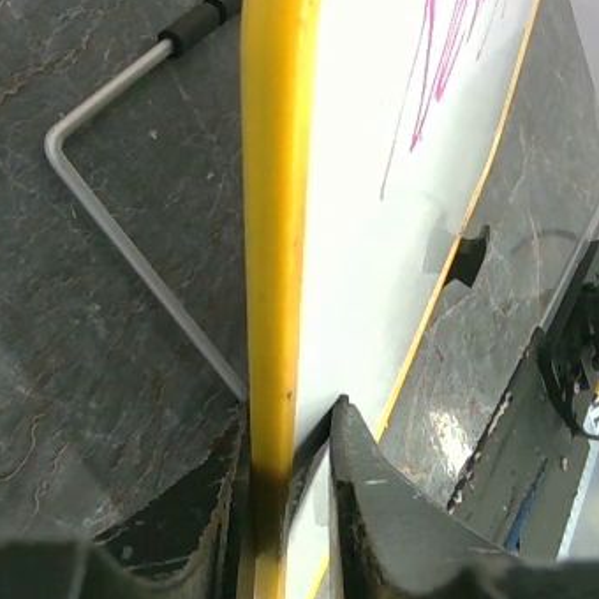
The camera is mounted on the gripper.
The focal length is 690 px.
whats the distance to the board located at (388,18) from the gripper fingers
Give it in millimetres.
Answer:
86 mm.
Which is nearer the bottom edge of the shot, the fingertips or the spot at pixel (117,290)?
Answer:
The fingertips.
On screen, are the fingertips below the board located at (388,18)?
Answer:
Yes.
